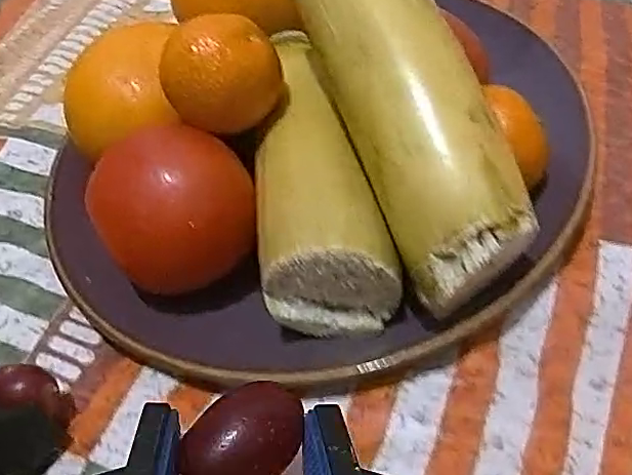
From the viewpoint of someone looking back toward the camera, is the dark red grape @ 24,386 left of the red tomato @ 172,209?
no

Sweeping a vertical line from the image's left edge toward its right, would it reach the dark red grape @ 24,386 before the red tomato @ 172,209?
yes

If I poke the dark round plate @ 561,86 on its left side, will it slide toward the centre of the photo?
no

